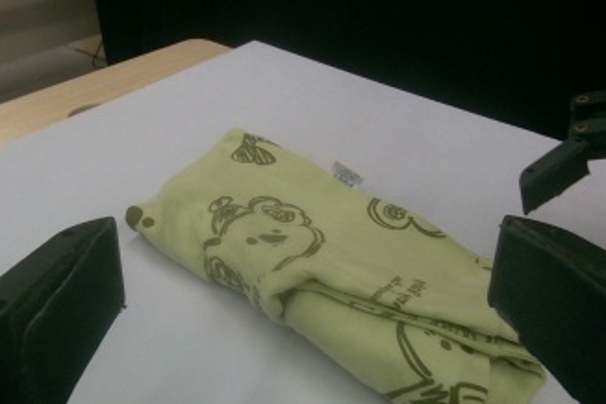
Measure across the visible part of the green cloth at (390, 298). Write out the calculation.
Physical size ≈ 22.1 cm
Edge pixels: (190, 167), (532, 392)
Size in the image = √((532 − 190)² + (392 − 167)²) = 409 px
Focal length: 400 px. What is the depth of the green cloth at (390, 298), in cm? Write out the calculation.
Distance from the camera = focal length × physical size ÷ size in the image = 400 × 22.1 ÷ 409 = 21.6 cm
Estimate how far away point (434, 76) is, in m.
0.724
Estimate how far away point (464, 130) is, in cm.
40.4
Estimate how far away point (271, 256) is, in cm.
20.0
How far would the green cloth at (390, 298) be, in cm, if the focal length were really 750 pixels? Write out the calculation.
Distance from the camera = focal length × physical size ÷ size in the image = 750 × 22.1 ÷ 409 = 40.5 cm
